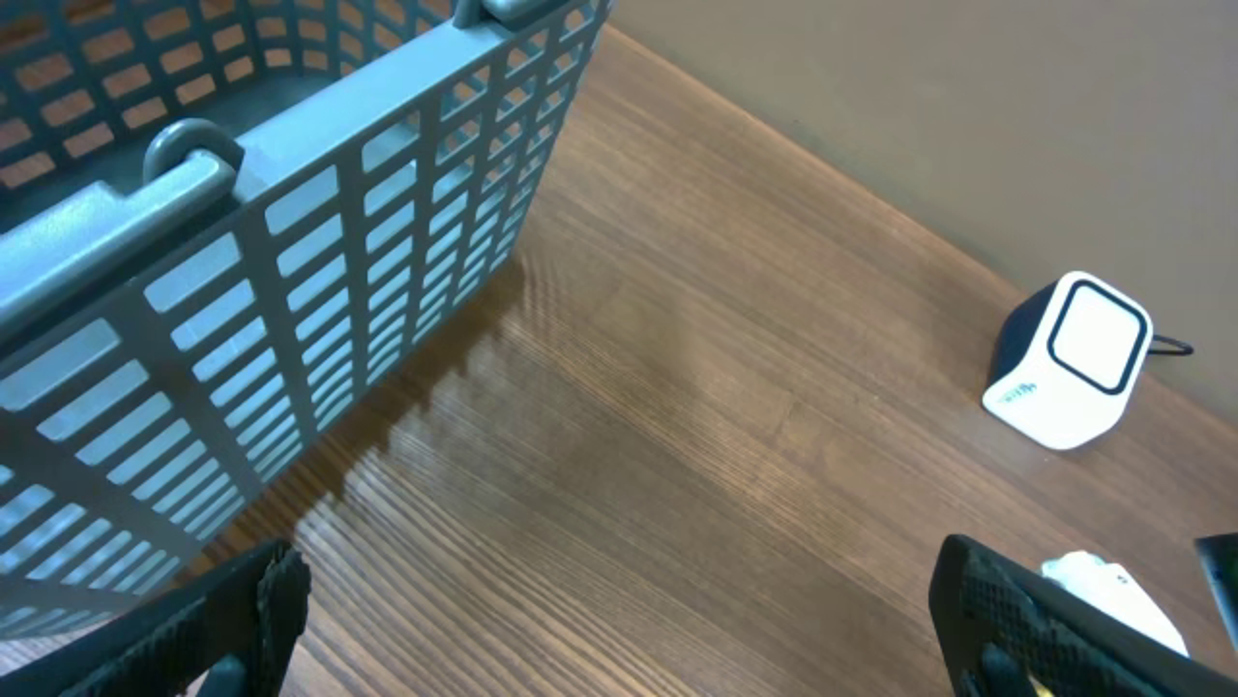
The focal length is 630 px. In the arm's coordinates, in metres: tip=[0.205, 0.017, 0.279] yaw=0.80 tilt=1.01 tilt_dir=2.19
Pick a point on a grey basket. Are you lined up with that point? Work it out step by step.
Grey basket: at (238, 258)
Where the gripper would land if lowered straight down: (468, 675)
Error right in the image: about -0.092 m
Error up in the image: about 0.092 m
Image right, in the arm's axes = (cos(yaw), sin(yaw)) = (cos(0.80), sin(0.80)) = (0.697, 0.717)
Image up, in the arm's axes = (-sin(yaw), cos(yaw)) = (-0.717, 0.697)
Move = error right * image right + error up * image up = -0.092 * (0.697, 0.717) + 0.092 * (-0.717, 0.697) = (-0.130, -0.002) m
New position = tip + move = (0.205, 0.017) + (-0.130, -0.002) = (0.075, 0.015) m
Distance to move = sqrt((-0.130)^2 + (-0.002)^2) = 0.130 m
Lined up (within 0.02 m)? 0.130 >= 0.02, so no
